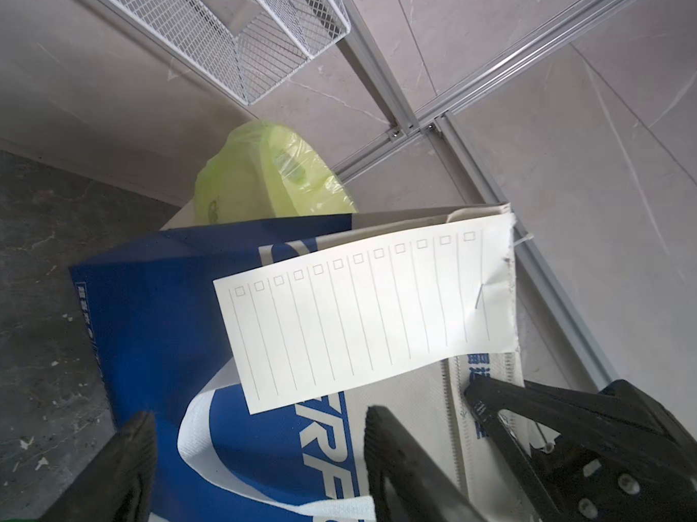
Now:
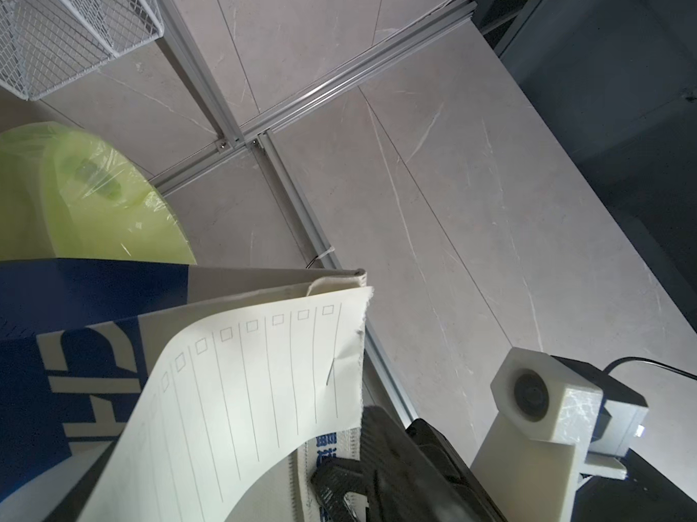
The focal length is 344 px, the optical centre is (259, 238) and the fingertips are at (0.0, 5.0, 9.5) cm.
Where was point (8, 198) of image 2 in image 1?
[241, 172]
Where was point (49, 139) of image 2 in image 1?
[264, 129]
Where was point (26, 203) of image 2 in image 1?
[253, 173]
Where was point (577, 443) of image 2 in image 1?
out of view
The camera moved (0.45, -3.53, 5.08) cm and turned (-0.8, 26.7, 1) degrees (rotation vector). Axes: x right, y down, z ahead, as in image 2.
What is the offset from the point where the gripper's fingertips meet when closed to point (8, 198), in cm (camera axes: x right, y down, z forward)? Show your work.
In image 1: (241, 172)
Lens distortion: small
Corrected for the turn = (241, 172) rotated by (0.8, -26.7, -1) degrees = (61, 159)
Shift in x = 61 − 8 = 53 px
Pixels from centre = 61 − 259 = -198 px
Depth = (focal length × move right − pixels from centre × move ahead) ÷ shift = (344 × 0.45 − (-198) × 5.08) ÷ 53 = (154.8 − (-1005.84)) ÷ 53 = 1160.64 ÷ 53 = 21.9 cm
Right of the camera ≈ -16.0 cm
Down from the camera ≈ -2.3 cm
From the fingertips = (right, down, depth) − fingertips = (-16.0, -2.3, 21.9) − (0.0, 5.0, 9.5) = (-16.0, -7.3, 12.4) cm
Would the fingertips close on that exact spot? no
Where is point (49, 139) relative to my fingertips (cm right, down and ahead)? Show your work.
In image 1: (264, 129)
Lens distortion: small
Corrected for the turn = (264, 129) rotated by (0.8, -26.7, -1) degrees = (89, 112)
Shift in x = 89 − 49 = 40 px
Pixels from centre = 89 − 259 = -170 px
Depth = (focal length × move right − pixels from centre × move ahead) ÷ shift = (344 × 0.45 − (-170) × 5.08) ÷ 40 = (154.8 − (-863.6)) ÷ 40 = 1018.4 ÷ 40 = 25.5 cm
Right of the camera ≈ -15.5 cm
Down from the camera ≈ -6.8 cm
From the fingertips = (right, down, depth) − fingertips = (-15.5, -6.8, 25.5) − (0.0, 5.0, 9.5) = (-15.5, -11.8, 16.0) cm
Would the fingertips close on that exact spot? no
